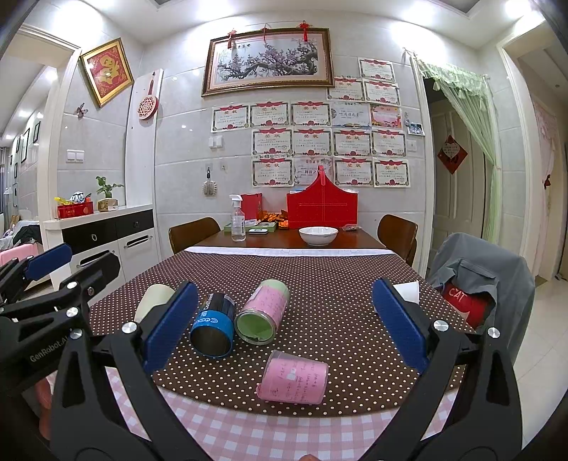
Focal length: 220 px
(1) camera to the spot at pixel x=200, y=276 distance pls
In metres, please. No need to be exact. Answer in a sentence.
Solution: The distance from the camera to the spot at pixel x=200, y=276 is 0.58 metres.
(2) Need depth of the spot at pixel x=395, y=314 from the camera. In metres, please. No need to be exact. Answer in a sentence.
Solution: The distance between the lens and the spot at pixel x=395, y=314 is 0.08 metres.
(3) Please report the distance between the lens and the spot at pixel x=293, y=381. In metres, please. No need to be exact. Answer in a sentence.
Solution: The spot at pixel x=293, y=381 is at a depth of 0.19 metres.
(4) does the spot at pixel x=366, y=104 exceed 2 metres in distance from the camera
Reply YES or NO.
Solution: NO
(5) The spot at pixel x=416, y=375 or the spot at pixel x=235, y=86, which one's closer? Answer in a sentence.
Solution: Of the spot at pixel x=235, y=86 and the spot at pixel x=416, y=375, the camera is closer to the spot at pixel x=416, y=375.
